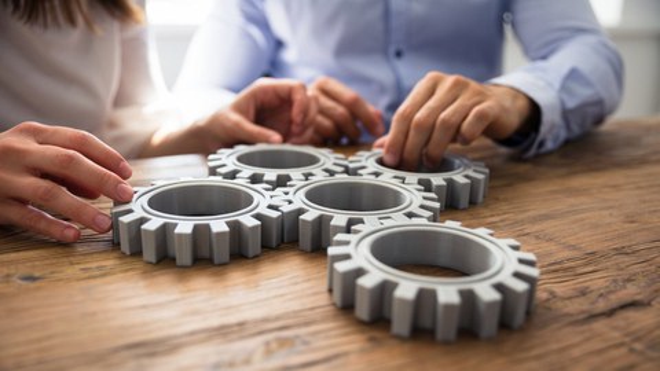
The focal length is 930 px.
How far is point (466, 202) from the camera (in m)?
0.777
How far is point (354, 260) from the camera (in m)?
0.586
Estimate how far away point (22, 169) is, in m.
0.682
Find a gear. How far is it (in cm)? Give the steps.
Pixel: (432, 294)
Opposite edges: (330, 267), (534, 289)
Size in the image = sqrt((534 - 330)^2 + (289 - 267)^2) = 205 px
Physical size ≈ 12.5 cm
Depth = focal length * physical size / size in the image = 930 * 12.5 / 205 = 56.7 cm
